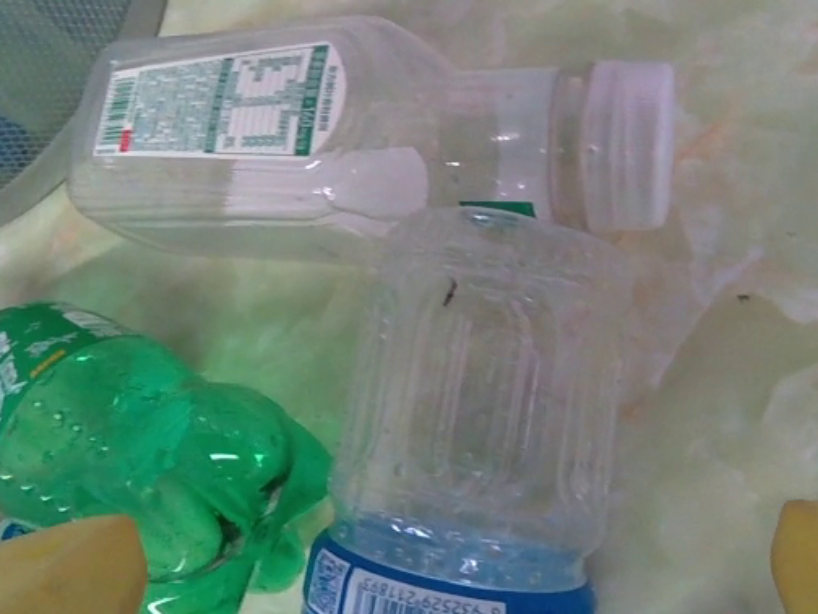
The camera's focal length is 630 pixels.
In the photo, is the green plastic bottle located at (70, 418) right or left of the white-labelled bottle located at (279, 142)?
Left
Image-space vertical direction needed to move the white-labelled bottle located at (279, 142) onto the green plastic bottle located at (70, 418): up or down?
Down
Along the gripper's pointing axis, does a displacement of 180 millimetres bring the fingertips beyond the plane level with the white-labelled bottle located at (279, 142)?
Yes
